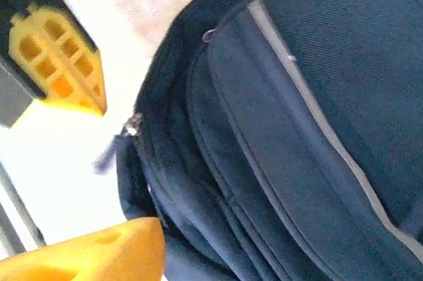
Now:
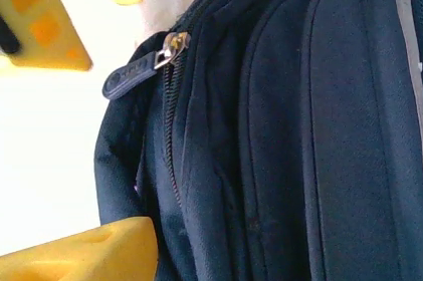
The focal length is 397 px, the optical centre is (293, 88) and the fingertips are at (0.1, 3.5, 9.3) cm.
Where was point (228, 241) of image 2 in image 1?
[220, 216]
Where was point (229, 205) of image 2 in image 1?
[213, 196]
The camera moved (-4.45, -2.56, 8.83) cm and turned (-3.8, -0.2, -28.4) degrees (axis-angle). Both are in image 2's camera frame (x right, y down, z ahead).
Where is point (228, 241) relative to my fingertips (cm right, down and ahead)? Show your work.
Match in image 1: (220, 216)
Lens distortion: small
Corrected for the turn = (220, 216) rotated by (3.8, 0.2, 28.4) degrees = (178, 140)
Parallax in y = 140 - 241 = -101 px
Pixels from centre = 140 - 88 = 52 px
Depth = (focal length · move down - pixels from centre · move ahead) / parallax = (397 · (-2.56) - 52 · 8.83) / (-101) = (-1016.32 - 459.16) / (-101) = -1475.48 / (-101) = 14.6 cm
Right of the camera = (x - centre x) · depth / focal length = (228 - 293) · 14.6 / 397 = -2.4 cm
Down from the camera = (y - centre y) · depth / focal length = (241 - 88) · 14.6 / 397 = 5.6 cm
From the fingertips = (right, down, depth) - fingertips = (-2.4, 5.6, 14.6) - (0.1, 3.5, 9.3) = (-2.5, 2.1, 5.3) cm
Is that point where the fingertips would close? no
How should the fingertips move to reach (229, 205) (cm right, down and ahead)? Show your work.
Match in image 1: (213, 196)
Lens distortion: small
Corrected for the turn = (213, 196) rotated by (3.8, 0.2, 28.4) degrees = (180, 119)
Parallax in y = 119 - 205 = -86 px
Pixels from centre = 119 - 88 = 31 px
Depth = (focal length · move down - pixels from centre · move ahead) / parallax = (397 · (-2.56) - 31 · 8.83) / (-86) = (-1016.32 - 273.73) / (-86) = -1290.05 / (-86) = 15.0 cm
Right of the camera = (x - centre x) · depth / focal length = (229 - 293) · 15.0 / 397 = -2.4 cm
Down from the camera = (y - centre y) · depth / focal length = (205 - 88) · 15.0 / 397 = 4.4 cm
From the fingertips = (right, down, depth) - fingertips = (-2.4, 4.4, 15.0) - (0.1, 3.5, 9.3) = (-2.5, 0.9, 5.7) cm
Is that point where the fingertips would close? no
